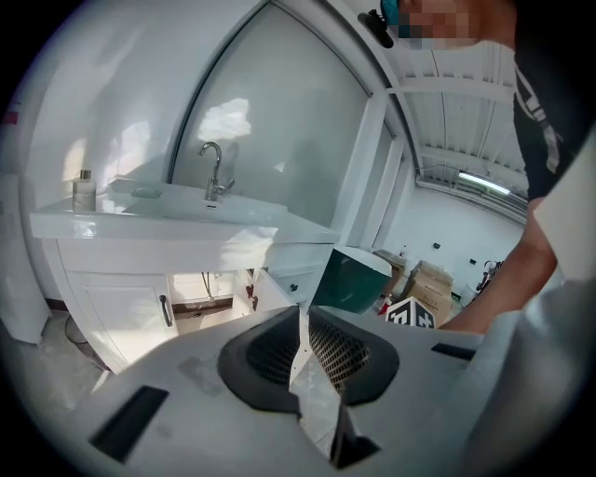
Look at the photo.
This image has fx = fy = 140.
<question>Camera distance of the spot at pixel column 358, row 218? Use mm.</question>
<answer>2049</answer>
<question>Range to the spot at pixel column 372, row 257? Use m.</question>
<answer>1.643</answer>
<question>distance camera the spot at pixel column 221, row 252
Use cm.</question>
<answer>33.4</answer>
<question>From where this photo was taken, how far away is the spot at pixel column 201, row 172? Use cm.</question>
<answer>67.5</answer>
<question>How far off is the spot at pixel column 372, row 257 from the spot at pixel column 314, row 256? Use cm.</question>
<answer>135.4</answer>
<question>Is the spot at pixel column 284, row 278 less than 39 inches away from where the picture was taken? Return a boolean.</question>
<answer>True</answer>
